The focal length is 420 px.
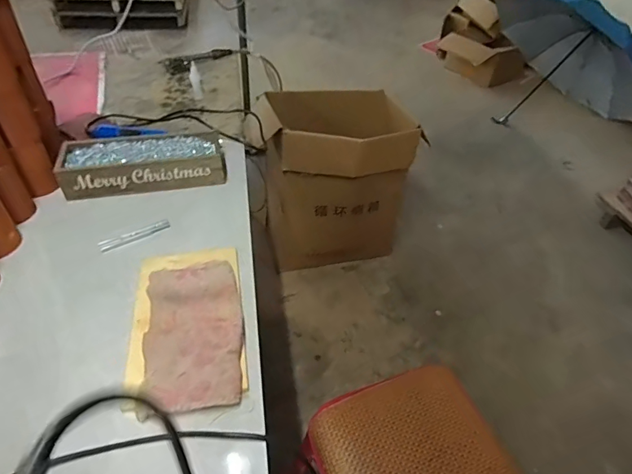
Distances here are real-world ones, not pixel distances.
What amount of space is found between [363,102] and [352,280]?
65.7cm

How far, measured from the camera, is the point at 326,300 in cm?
155.4

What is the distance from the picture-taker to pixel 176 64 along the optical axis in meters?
1.266

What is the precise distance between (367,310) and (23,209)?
1108mm

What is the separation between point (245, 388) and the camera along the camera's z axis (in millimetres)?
525

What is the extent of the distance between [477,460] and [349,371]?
27.30 inches

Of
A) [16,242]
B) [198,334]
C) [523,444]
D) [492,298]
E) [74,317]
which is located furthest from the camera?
[492,298]

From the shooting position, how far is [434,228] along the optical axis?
1922 mm

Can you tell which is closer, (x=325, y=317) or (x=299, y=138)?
(x=299, y=138)

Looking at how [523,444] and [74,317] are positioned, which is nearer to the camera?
[74,317]

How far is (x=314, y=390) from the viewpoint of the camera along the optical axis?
4.393ft

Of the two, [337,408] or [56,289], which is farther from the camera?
[337,408]

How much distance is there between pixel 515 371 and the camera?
1357 mm

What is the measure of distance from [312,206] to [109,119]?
0.669 m

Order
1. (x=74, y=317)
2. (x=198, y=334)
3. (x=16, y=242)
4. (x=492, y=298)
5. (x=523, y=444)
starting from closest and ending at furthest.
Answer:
1. (x=198, y=334)
2. (x=74, y=317)
3. (x=16, y=242)
4. (x=523, y=444)
5. (x=492, y=298)

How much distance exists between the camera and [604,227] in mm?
1995

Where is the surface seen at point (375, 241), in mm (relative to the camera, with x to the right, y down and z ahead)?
(235, 16, 1659)

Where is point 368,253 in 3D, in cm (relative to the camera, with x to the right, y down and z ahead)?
(20.9, 6.6, 168.2)

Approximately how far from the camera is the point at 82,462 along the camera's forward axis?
425 millimetres

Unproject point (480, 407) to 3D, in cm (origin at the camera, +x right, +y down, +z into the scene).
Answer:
(53.2, 54.9, 135.4)

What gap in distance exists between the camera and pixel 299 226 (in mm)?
1514

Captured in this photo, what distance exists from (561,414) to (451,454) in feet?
2.622

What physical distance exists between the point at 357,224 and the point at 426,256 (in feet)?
1.374
